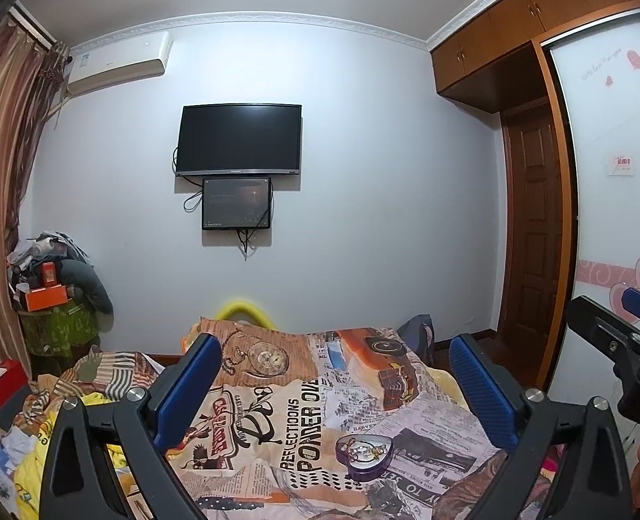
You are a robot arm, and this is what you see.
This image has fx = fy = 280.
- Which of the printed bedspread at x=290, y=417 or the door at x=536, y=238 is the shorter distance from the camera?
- The printed bedspread, I think.
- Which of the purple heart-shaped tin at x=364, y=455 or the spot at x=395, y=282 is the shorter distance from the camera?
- The purple heart-shaped tin at x=364, y=455, I think.
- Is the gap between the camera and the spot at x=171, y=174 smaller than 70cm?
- No
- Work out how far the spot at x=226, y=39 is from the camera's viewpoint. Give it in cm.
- About 135.2cm from the camera.
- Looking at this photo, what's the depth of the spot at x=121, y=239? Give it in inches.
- Its depth is about 54.2in.
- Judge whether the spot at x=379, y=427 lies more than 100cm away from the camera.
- No
